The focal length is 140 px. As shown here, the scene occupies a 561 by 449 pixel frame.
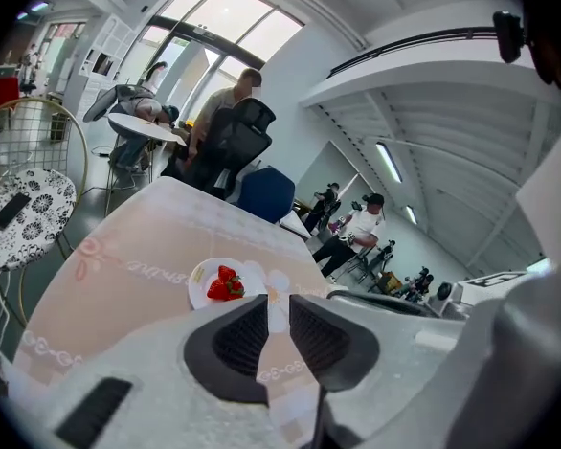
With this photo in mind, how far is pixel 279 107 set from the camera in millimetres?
2696

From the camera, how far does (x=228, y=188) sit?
3.604ft

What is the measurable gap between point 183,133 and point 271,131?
1.856 metres

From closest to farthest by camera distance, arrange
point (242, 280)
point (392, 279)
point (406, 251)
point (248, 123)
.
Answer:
1. point (242, 280)
2. point (248, 123)
3. point (392, 279)
4. point (406, 251)

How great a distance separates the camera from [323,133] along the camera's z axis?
3256 millimetres

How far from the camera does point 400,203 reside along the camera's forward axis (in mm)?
4445

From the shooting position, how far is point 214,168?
0.910m

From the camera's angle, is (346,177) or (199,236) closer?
(199,236)

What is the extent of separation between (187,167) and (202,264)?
3.145 ft

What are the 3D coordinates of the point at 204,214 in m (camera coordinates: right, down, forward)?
(-0.207, -0.026, 0.365)

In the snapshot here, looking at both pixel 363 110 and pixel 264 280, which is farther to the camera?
pixel 363 110

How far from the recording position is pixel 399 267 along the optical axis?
382.0 centimetres

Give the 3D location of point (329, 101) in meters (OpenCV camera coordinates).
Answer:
(1.048, -2.596, 2.431)

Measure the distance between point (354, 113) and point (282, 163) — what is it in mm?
1950

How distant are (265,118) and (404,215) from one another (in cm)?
553.7

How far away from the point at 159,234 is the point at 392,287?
4.500 meters

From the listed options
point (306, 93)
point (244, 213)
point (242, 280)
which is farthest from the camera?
point (306, 93)

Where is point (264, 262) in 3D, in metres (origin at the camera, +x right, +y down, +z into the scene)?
(-0.041, 0.100, 0.367)

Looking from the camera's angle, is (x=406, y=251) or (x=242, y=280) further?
(x=406, y=251)

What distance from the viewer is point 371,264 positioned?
3997 mm

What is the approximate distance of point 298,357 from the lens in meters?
0.198

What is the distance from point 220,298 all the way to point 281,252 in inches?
11.05

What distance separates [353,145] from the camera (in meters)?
3.628
